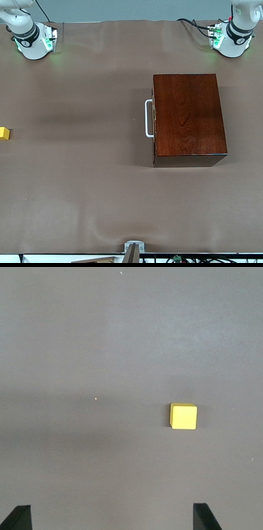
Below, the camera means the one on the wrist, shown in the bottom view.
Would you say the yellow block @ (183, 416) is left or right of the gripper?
Right

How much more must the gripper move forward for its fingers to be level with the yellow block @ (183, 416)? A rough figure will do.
Approximately 41 centimetres

